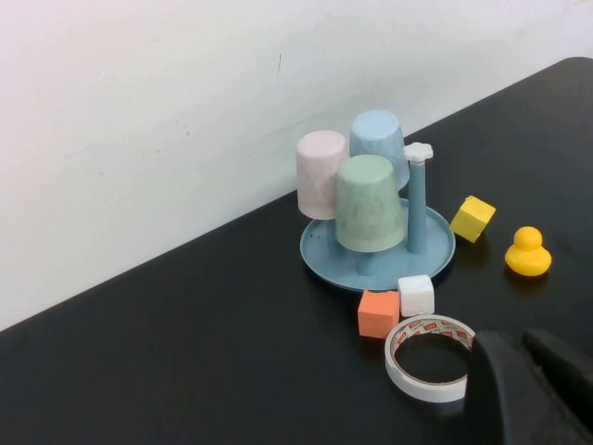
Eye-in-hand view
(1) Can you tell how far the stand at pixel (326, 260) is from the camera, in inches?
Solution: About 27.6 in
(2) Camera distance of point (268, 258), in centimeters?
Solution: About 72.4 cm
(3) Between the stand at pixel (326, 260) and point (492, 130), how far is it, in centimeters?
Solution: About 45.9 cm
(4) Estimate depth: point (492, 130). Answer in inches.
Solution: About 38.6 in
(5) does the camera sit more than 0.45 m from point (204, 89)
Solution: Yes
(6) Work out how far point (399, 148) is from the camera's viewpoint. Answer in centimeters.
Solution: About 64.6 cm
